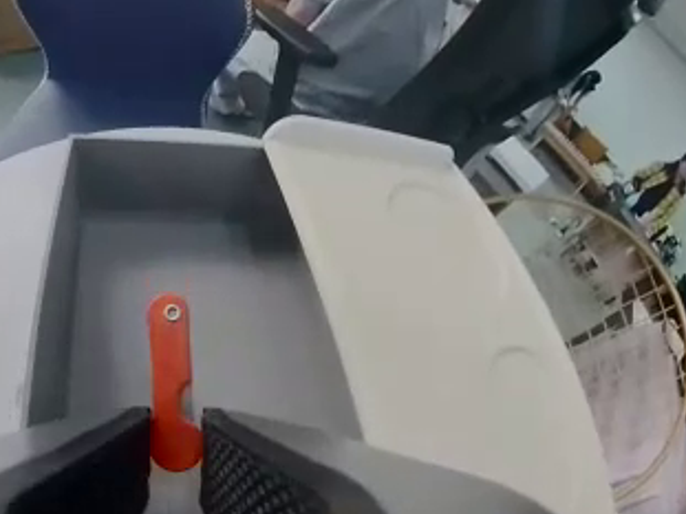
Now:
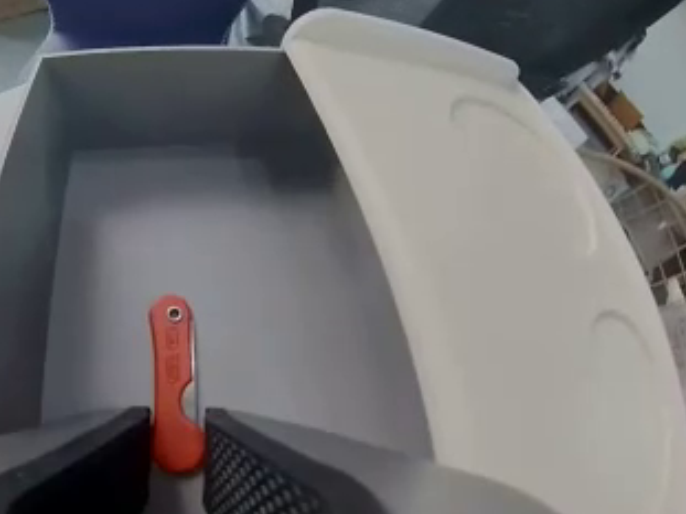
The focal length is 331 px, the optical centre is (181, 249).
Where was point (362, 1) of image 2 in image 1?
[338, 66]
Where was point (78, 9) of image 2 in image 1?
[74, 63]
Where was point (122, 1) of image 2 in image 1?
[114, 57]
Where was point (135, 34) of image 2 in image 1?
[125, 88]
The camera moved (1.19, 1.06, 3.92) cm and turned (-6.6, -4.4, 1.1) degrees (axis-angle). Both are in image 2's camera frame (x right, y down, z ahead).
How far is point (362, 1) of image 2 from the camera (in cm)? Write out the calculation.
In image 1: (338, 66)
Lens distortion: too large to triangulate
Depth ≈ 52.0 cm
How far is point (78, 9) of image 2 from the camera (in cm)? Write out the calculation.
In image 1: (74, 63)
Lens distortion: too large to triangulate
Depth ≈ 55.3 cm
